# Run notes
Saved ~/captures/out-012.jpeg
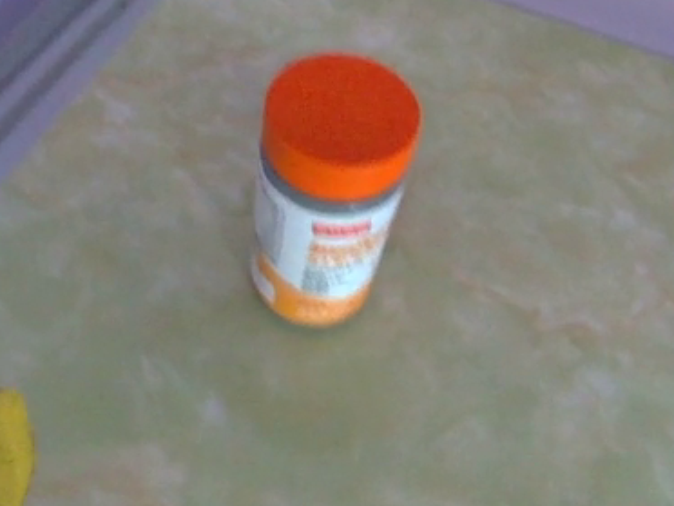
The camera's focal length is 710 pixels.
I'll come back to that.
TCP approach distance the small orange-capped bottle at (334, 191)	0.124 metres
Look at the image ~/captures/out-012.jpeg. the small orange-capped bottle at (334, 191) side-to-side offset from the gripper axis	0.017 metres left
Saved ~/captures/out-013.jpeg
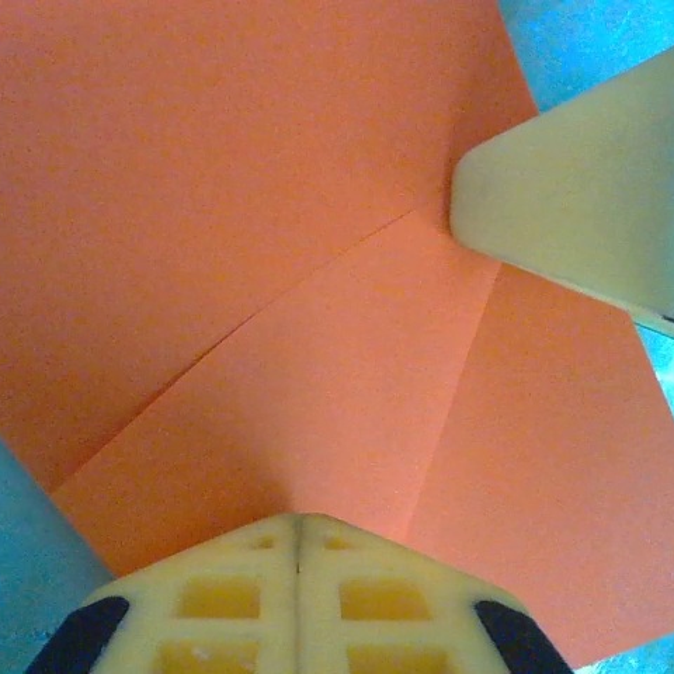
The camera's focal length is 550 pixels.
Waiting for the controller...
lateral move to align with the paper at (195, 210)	0.014 metres left
